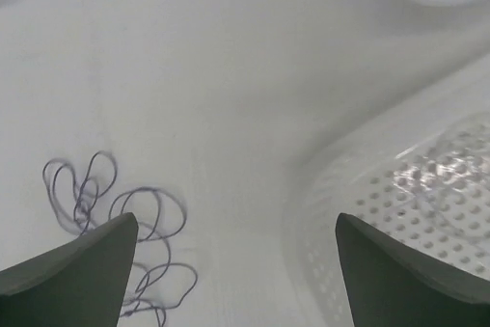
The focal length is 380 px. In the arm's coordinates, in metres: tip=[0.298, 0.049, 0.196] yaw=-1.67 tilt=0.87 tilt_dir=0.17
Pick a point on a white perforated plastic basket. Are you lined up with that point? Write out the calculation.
White perforated plastic basket: pixel (352, 177)
Going straight down, the gripper lands at: (302, 191)
Offset right in the image: about 0.041 m
Offset up in the image: about 0.011 m
Image right, in the arm's axes = (cos(yaw), sin(yaw)) = (cos(-1.67), sin(-1.67)) = (-0.099, -0.995)
Image up, in the arm's axes = (-sin(yaw), cos(yaw)) = (0.995, -0.099)
Move = offset right * image right + offset up * image up = 0.041 * (-0.099, -0.995) + 0.011 * (0.995, -0.099) = (0.007, -0.042) m
Target = tip + move = (0.298, 0.049) + (0.007, -0.042) = (0.305, 0.007) m
Length of the move = sqrt(0.007^2 + (-0.042)^2) = 0.043 m
Lined up (within 0.02 m)? 0.043 >= 0.02, so no
